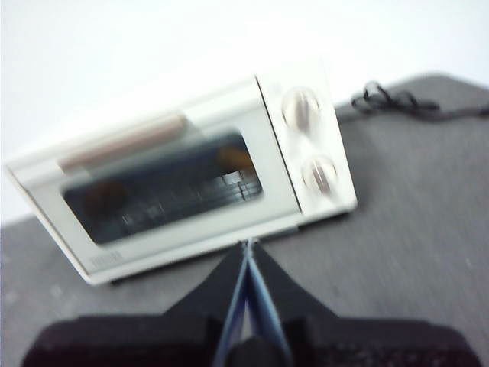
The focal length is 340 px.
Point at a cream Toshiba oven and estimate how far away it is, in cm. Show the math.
Pixel: (245, 162)
Opposite edges: (42, 222), (339, 131)
Size in the image = sqrt((339 - 42)^2 + (222 - 131)^2) = 311 px
True size: about 35.6 cm
Depth = focal length * true size / size in the image = 340 * 35.6 / 311 = 38.9 cm
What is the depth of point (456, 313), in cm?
27.8
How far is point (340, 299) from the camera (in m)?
0.328
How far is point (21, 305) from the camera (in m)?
0.509
